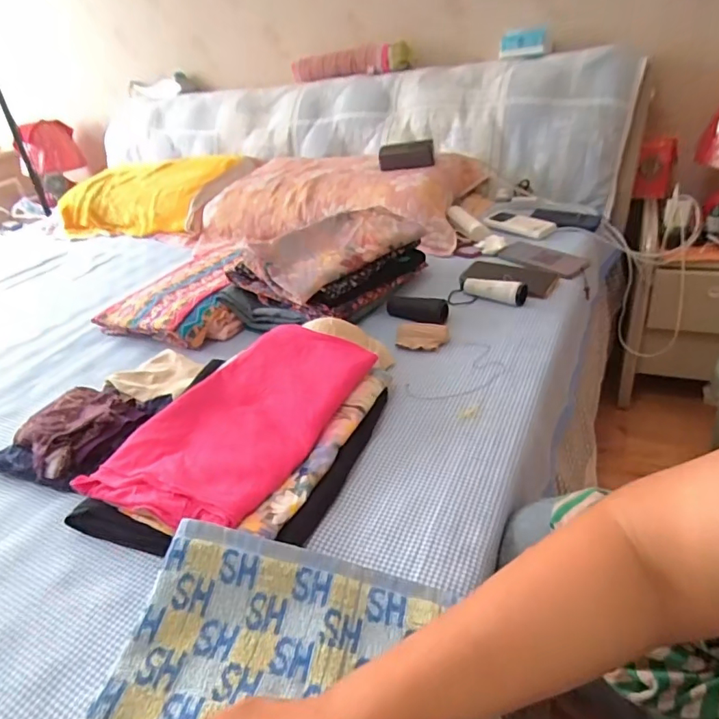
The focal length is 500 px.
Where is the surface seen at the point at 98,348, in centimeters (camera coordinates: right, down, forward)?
(-47.1, -1.9, 89.7)

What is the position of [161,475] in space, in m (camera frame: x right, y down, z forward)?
(-0.201, 0.118, 0.504)

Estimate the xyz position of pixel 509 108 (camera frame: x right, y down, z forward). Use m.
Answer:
(0.362, -0.605, 1.198)

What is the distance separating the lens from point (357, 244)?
2.827ft

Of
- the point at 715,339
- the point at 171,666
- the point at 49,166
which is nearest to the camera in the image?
the point at 171,666

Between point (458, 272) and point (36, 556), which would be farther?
point (458, 272)

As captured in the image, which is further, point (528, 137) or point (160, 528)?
point (528, 137)

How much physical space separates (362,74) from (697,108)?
2.859 feet

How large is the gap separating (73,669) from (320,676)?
209 millimetres

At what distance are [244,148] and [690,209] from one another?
1295mm

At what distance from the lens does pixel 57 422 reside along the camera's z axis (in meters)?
0.620

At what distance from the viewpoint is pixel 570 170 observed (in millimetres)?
1178

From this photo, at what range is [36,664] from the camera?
1.353ft

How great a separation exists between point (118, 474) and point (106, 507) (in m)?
0.033

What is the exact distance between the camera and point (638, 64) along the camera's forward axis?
1.106 meters

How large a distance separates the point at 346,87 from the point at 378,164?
39.8 cm

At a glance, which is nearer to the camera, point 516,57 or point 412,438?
point 412,438

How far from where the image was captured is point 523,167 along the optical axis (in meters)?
1.190

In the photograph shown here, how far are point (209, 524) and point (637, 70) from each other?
1283 millimetres

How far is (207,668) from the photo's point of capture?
0.386 m

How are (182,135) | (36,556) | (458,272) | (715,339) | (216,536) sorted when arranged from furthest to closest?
(182,135) → (715,339) → (458,272) → (36,556) → (216,536)

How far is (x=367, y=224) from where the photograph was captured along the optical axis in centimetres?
91.0

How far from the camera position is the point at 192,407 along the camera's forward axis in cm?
59.4
